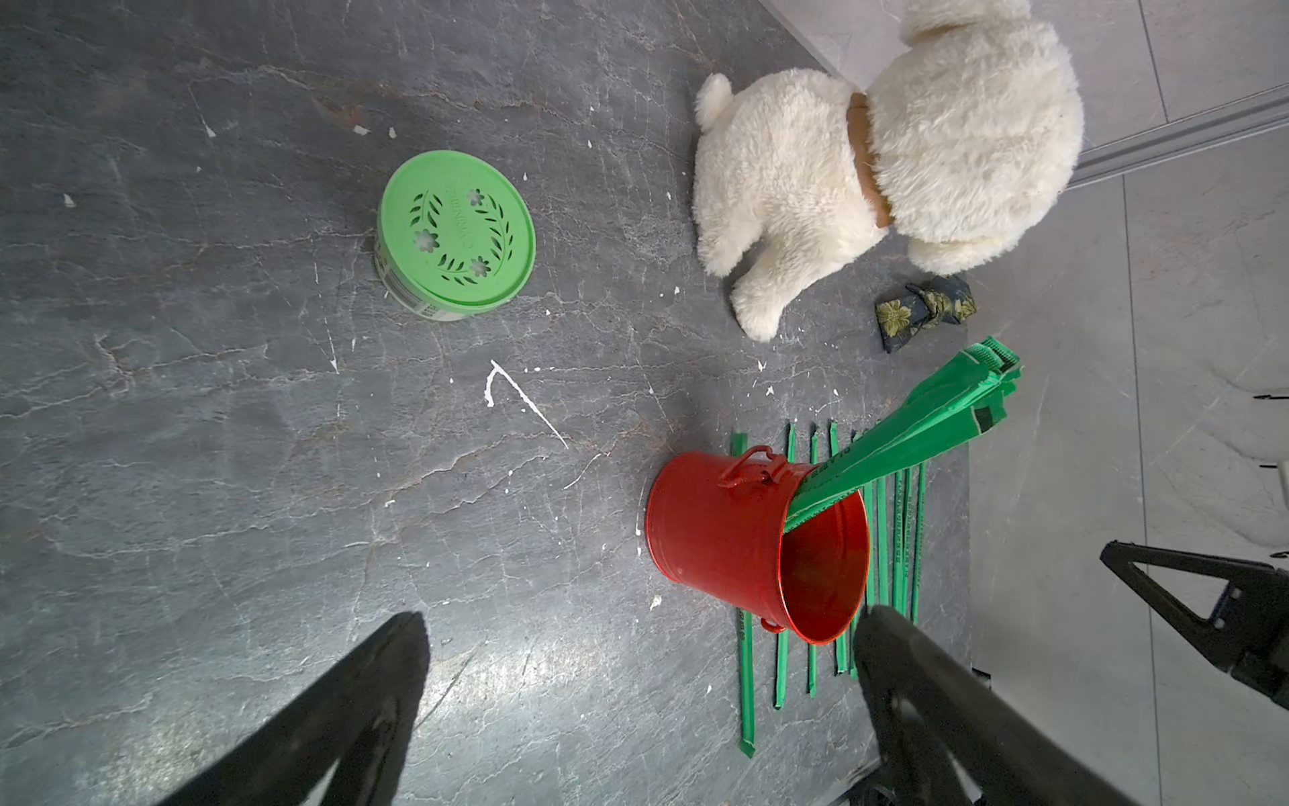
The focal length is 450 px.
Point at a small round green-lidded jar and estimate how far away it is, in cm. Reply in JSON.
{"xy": [454, 222], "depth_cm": 20.2}
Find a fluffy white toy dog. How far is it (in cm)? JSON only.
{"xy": [950, 155], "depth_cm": 25.5}
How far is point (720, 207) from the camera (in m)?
0.330
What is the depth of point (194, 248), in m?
0.187
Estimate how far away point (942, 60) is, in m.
0.251
